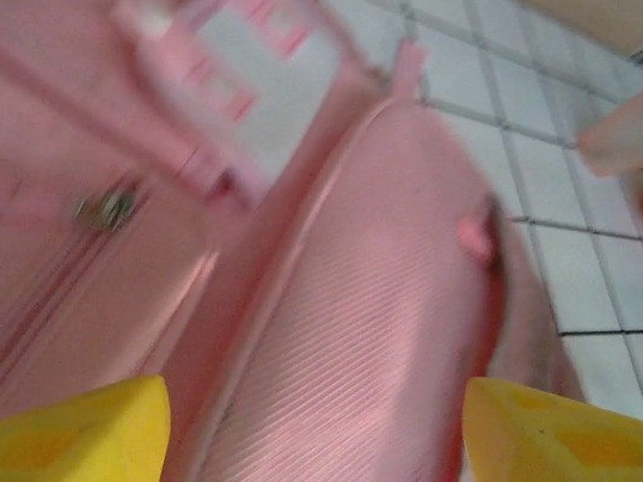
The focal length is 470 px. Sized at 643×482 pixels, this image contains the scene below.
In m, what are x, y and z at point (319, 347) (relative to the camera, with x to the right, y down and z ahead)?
(-0.001, 0.034, 0.151)

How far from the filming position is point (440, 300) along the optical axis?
0.194 meters

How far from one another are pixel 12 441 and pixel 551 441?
0.254 ft

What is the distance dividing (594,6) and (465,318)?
646 millimetres

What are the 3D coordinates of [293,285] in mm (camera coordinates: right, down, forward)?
(-9, 14, 153)

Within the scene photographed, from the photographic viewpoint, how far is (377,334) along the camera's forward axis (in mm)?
167

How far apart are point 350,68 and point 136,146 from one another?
0.120 meters

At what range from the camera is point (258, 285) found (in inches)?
6.22

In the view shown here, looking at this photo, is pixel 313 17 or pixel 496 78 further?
pixel 496 78

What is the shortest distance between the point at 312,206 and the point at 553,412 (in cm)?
10.8

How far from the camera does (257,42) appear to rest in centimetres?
20.7

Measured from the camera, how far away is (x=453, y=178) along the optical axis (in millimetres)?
230

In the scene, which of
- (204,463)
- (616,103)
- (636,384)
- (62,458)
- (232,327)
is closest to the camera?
(62,458)

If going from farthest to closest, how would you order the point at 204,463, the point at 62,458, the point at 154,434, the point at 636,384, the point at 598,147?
the point at 598,147, the point at 636,384, the point at 204,463, the point at 154,434, the point at 62,458

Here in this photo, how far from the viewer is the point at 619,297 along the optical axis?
0.465 metres

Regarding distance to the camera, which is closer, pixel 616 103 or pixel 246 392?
pixel 246 392

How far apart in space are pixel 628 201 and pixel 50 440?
2.027 ft

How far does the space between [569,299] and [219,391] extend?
14.86 inches

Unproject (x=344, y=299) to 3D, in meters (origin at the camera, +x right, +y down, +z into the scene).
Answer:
(0.008, 0.020, 0.163)

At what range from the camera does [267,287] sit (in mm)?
152

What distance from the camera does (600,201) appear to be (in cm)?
51.1

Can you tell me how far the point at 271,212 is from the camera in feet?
0.576

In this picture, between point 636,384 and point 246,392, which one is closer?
point 246,392
